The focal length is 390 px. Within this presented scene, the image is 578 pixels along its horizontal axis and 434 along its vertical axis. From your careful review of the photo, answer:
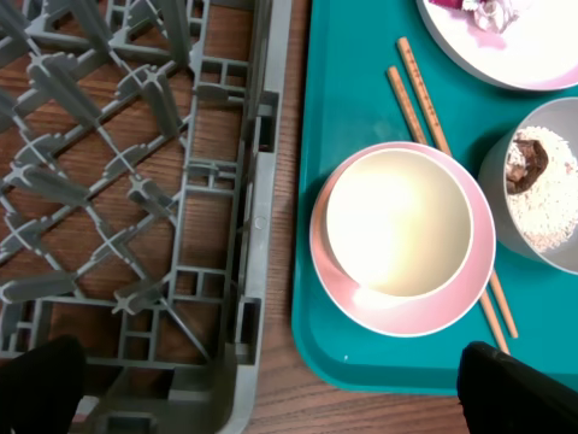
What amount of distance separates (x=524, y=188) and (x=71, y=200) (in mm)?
295

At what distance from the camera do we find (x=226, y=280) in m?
0.251

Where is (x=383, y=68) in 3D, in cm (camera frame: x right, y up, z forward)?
(7.2, 11.3, 30.0)

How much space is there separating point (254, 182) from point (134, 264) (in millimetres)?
115

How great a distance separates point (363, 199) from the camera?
198 millimetres

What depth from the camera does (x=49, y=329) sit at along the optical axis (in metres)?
0.244

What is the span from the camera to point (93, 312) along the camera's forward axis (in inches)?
9.85

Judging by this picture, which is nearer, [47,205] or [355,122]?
[47,205]

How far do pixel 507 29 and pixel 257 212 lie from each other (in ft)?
0.914

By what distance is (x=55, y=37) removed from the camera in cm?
24.8

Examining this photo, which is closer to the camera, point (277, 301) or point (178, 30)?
point (178, 30)

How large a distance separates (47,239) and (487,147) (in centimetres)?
32.5

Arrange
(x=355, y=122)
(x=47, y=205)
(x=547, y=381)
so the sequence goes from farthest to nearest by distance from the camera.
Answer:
(x=355, y=122)
(x=47, y=205)
(x=547, y=381)

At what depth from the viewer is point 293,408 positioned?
0.269m

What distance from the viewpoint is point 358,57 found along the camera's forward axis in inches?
11.72

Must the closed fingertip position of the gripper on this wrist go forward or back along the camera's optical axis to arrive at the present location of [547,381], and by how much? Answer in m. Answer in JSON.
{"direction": "back", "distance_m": 0.022}

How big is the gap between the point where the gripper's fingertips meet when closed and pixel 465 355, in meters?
0.048

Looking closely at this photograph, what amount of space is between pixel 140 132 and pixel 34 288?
12.6 cm

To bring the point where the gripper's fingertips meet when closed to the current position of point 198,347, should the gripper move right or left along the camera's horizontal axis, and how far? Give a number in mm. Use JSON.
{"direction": "left", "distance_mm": 53}

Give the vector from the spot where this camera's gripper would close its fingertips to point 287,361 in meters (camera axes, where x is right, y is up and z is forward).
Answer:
(0.003, -0.066, 0.176)

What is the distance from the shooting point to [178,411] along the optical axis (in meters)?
0.186

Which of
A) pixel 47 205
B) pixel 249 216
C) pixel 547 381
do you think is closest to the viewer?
pixel 547 381

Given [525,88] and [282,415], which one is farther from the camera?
[525,88]

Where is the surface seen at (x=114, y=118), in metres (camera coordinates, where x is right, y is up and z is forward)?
(-0.120, 0.067, 0.264)

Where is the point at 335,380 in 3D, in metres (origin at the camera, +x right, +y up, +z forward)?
(0.030, -0.107, 0.257)

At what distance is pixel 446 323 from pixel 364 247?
0.089m

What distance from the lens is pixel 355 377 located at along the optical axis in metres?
0.265
